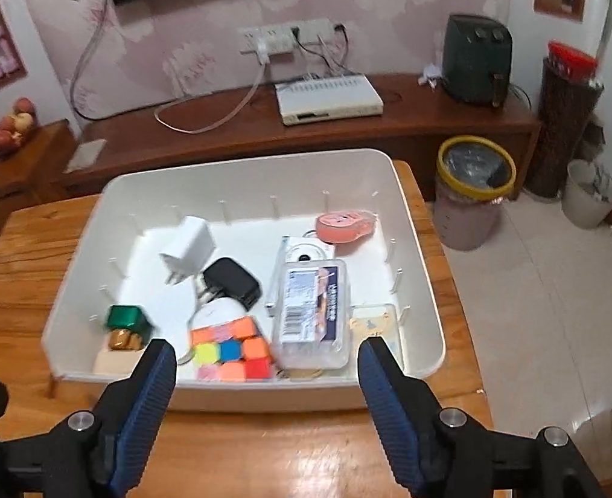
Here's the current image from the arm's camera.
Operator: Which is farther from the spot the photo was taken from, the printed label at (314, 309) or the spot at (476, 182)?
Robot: the spot at (476, 182)
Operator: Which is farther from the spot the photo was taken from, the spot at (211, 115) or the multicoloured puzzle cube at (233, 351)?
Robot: the spot at (211, 115)
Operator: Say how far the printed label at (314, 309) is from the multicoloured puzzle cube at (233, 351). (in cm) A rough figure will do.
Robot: 7 cm
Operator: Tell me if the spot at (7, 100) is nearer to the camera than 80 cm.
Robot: no
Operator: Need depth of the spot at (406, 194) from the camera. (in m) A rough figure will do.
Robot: 0.43 m
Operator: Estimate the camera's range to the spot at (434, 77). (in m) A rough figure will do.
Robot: 1.18 m
